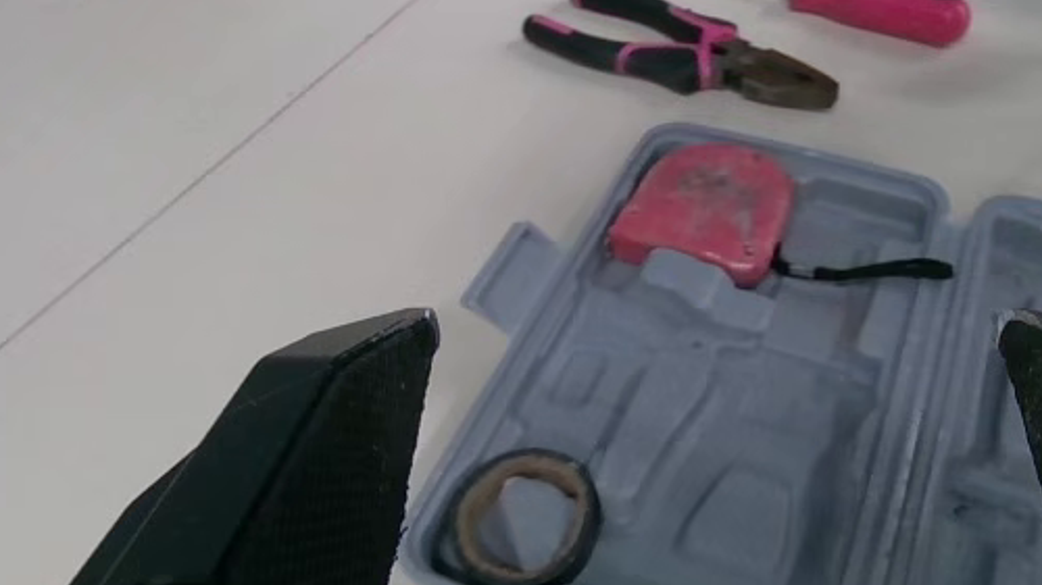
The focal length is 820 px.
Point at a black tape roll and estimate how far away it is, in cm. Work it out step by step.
Pixel: (476, 567)
Edge pixels: (440, 521), (601, 521)
Apparent span = 601 − 440 = 161 px
True span ≈ 4.7 cm
Distance = focal length × true span / apparent span = 820 × 4.7 / 161 = 23.9 cm
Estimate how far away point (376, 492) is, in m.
0.08
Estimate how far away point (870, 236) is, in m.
0.31
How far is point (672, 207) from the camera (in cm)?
30.4
